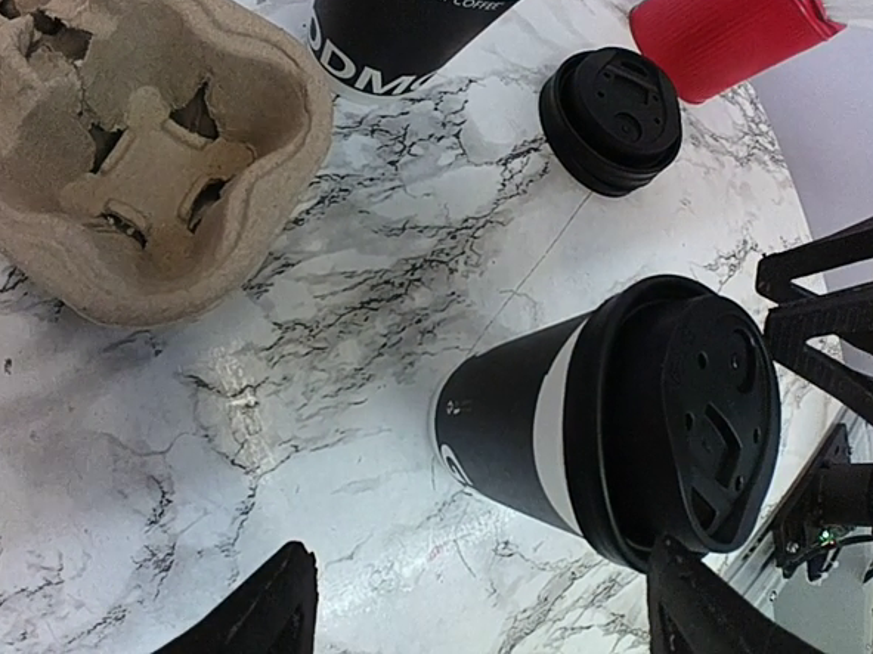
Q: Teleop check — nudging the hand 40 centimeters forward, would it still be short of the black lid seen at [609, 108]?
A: no
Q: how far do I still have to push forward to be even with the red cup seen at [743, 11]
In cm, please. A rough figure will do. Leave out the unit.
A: 28
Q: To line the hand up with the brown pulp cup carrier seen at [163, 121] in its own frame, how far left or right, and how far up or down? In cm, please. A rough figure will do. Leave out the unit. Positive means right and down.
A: -12, -9
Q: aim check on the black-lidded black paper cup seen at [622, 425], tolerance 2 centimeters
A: no
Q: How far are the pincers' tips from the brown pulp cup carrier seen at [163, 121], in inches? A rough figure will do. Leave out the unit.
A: 7
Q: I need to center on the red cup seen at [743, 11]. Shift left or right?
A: right
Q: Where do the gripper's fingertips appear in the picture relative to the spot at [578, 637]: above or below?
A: above
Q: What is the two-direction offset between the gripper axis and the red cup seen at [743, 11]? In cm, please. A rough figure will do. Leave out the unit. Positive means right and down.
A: 19, -17
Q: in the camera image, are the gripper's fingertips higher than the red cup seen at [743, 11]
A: no
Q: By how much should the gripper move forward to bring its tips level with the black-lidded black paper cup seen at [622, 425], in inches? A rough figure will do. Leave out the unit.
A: 1
